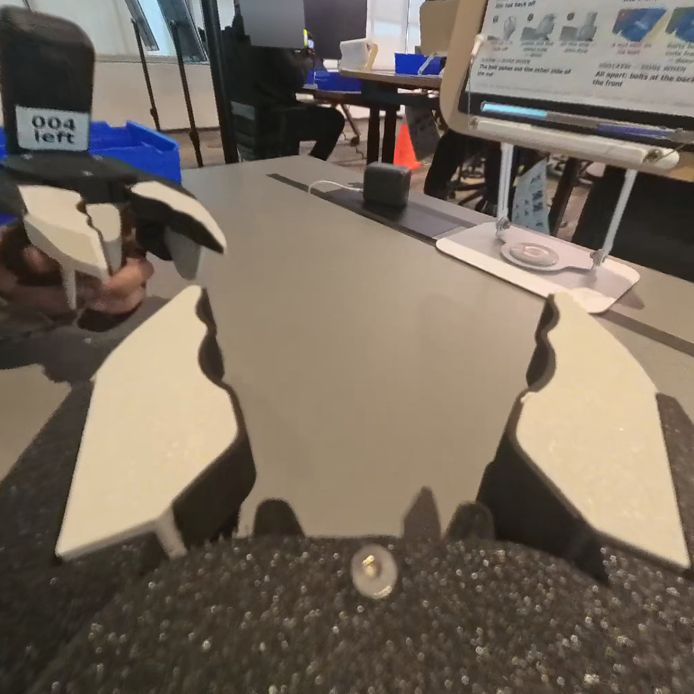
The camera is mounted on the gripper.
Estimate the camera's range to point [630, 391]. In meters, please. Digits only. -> 0.079
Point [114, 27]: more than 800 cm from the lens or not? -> no
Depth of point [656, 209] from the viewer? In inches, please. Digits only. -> 36.8
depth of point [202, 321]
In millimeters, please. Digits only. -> 108
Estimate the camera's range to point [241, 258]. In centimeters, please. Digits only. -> 46.9
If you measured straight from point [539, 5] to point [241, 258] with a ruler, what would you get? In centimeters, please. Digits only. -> 41.9
